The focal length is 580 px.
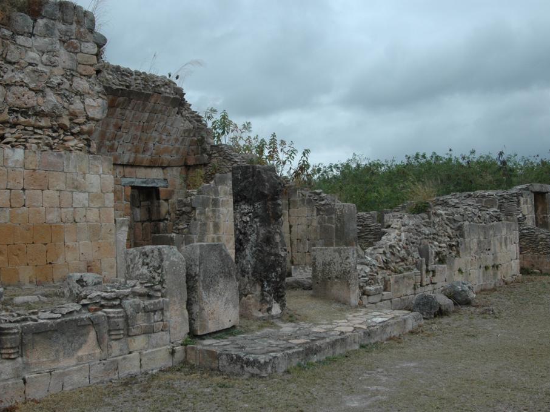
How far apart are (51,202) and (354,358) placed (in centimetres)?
611

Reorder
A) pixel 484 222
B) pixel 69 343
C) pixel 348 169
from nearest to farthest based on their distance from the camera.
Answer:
pixel 69 343 → pixel 484 222 → pixel 348 169

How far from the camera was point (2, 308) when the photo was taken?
6096 mm

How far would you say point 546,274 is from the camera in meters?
17.8

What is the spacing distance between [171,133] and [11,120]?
292 inches

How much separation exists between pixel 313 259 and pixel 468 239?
5046mm

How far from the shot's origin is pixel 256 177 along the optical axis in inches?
358

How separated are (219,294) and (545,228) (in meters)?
18.0

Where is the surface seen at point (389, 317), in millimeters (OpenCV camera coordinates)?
(1833, 1780, 9345)

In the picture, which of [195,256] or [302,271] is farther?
[302,271]

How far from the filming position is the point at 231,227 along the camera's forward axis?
639 inches

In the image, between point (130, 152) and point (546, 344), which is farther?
point (130, 152)

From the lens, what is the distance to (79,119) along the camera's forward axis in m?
10.9

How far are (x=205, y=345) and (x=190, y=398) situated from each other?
53.5 inches

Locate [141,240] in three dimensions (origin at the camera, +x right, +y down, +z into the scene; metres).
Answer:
(-3.84, 0.99, 16.86)

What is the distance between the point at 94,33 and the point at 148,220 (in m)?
7.12

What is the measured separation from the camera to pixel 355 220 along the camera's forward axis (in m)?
15.8

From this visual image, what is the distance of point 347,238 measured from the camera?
51.3 ft

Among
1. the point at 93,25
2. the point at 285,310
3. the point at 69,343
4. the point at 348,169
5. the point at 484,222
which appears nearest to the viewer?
the point at 69,343

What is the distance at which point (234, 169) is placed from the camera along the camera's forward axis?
925 centimetres

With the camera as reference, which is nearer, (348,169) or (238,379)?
(238,379)

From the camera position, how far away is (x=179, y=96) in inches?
662

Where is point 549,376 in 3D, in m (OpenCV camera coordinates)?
(3.09, 1.93, 6.58)
